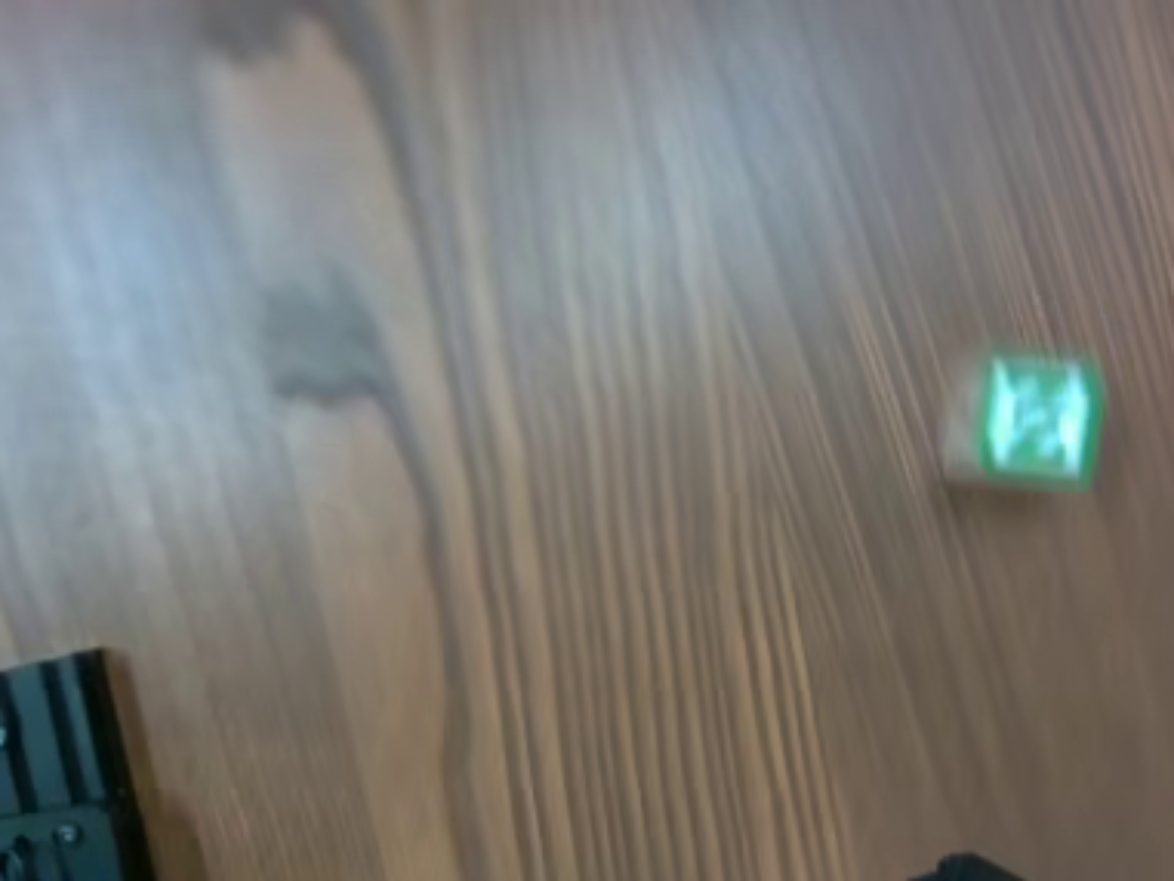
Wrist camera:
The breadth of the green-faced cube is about 3 cm.
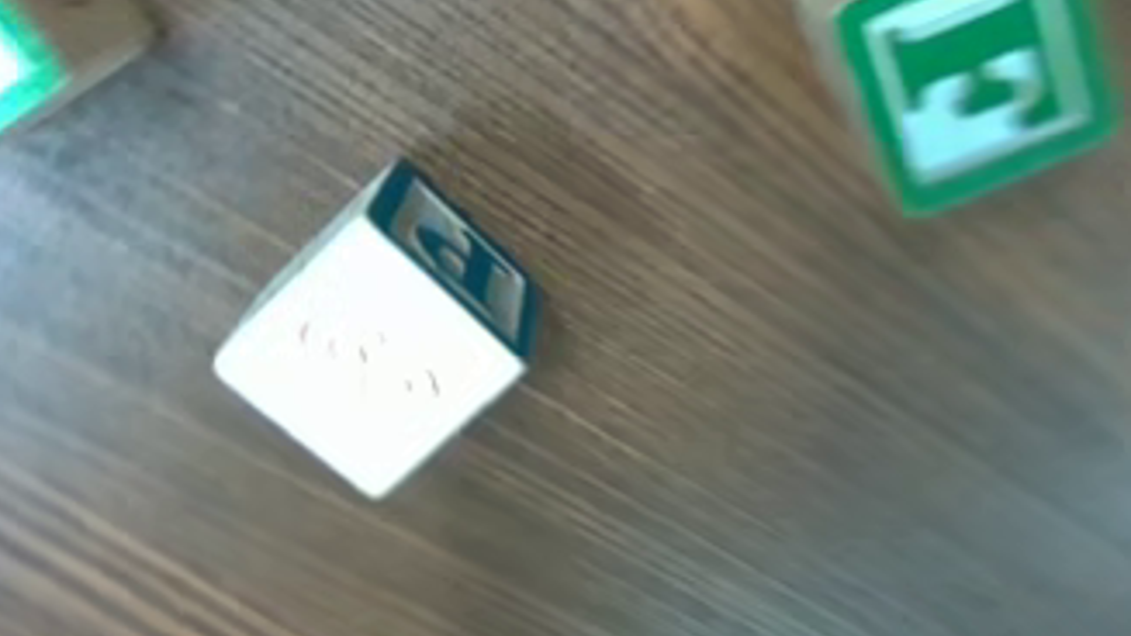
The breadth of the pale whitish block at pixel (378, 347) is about 4 cm.
